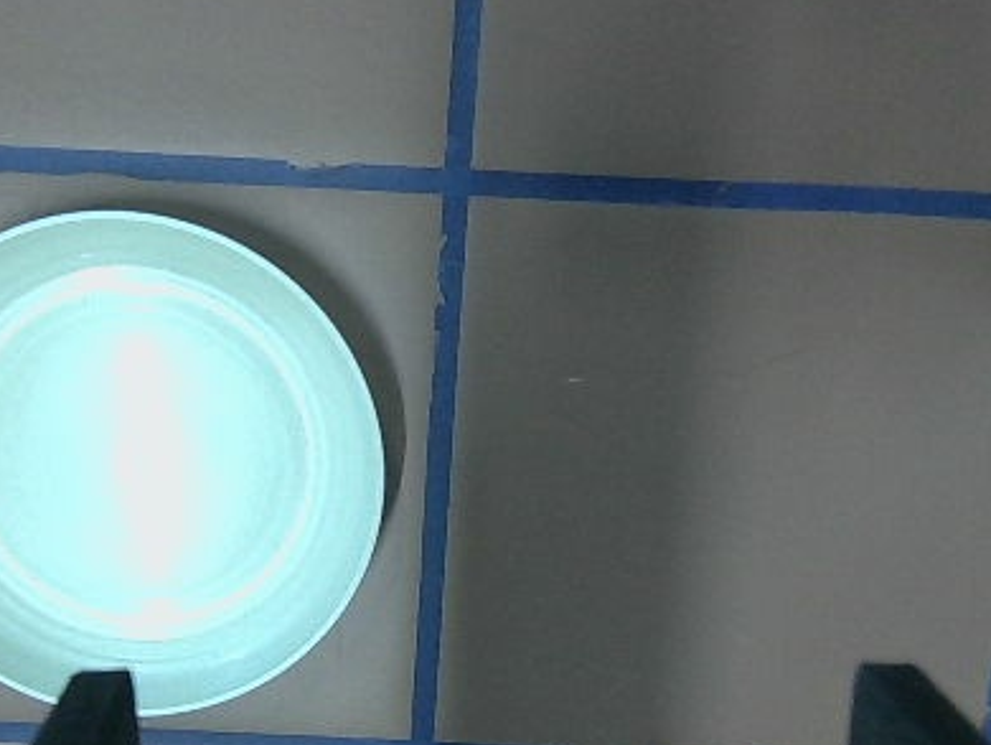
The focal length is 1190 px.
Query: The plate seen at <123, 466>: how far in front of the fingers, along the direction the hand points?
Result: 301mm
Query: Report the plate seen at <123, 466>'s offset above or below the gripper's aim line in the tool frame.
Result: down 47mm
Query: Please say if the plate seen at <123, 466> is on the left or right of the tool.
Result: left
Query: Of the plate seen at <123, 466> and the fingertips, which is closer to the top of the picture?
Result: the plate seen at <123, 466>
